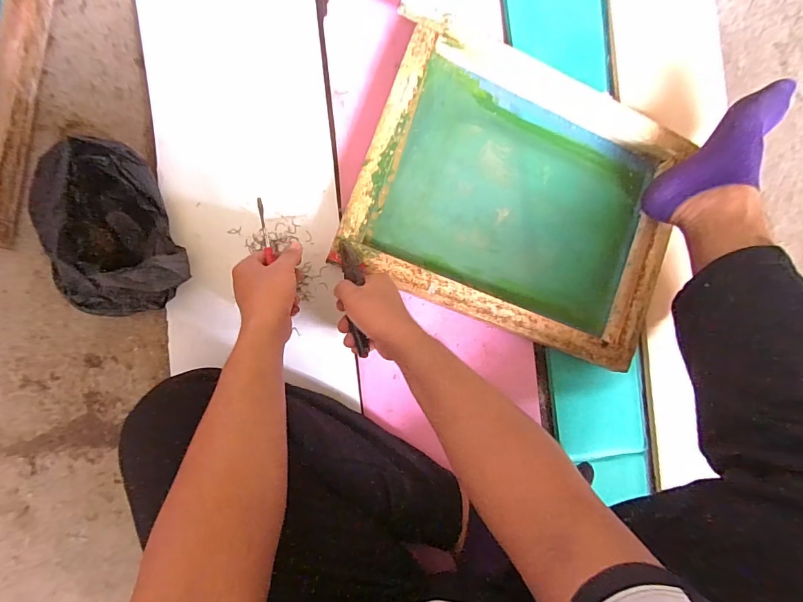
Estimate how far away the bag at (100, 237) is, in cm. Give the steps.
Edges: (66, 136), (139, 312)
Real span ≈ 22.7 cm
Span in the image = √((139 − 66)² + (312 − 136)²) = 191 px
Focal length ≈ 410 px
Depth = focal length × real span / span in the image = 410 × 22.7 / 191 = 48.7 cm
